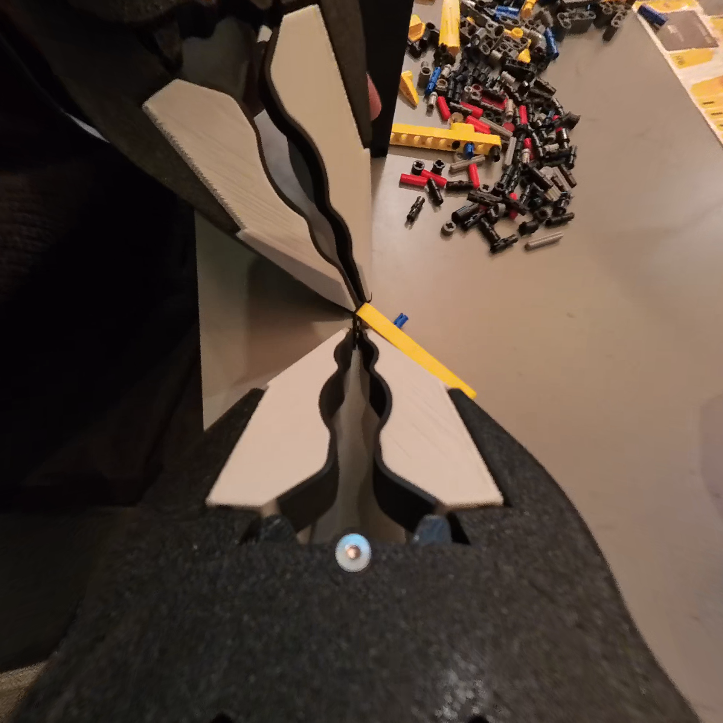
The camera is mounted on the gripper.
Prompt: So which is further, the surface at (677, 248) or the surface at (129, 385)?
[a] the surface at (129, 385) [b] the surface at (677, 248)
Response: [a]

Prompt: what is distance of the surface at (316, 404) to the camera
[a] 9.0 centimetres [b] 24.5 centimetres [c] 14.8 centimetres
Response: [a]

Prompt: The surface at (84, 365) from the surface at (330, 351), distance?
[a] 32.3 centimetres [b] 10.6 centimetres [c] 6.1 centimetres [d] 18.5 centimetres
Response: [d]

Prompt: Tell me which of the surface at (330, 351) and the surface at (433, 252) sits nearer to the lens.
[a] the surface at (433, 252) [b] the surface at (330, 351)
Response: [b]

Prompt: If I'm looking through this camera, how far away is the surface at (52, 624)?
[a] 5.5 centimetres [b] 10.1 centimetres [c] 33.5 centimetres [d] 18.4 centimetres
Response: [d]

Prompt: The surface at (52, 624) is how far from the surface at (433, 252)?
[a] 31.8 centimetres [b] 65.9 centimetres
Response: [a]

Prompt: please estimate depth for the surface at (84, 365)
[a] 35.8 centimetres [b] 10.7 centimetres [c] 19.5 centimetres [d] 65.5 centimetres
Response: [c]

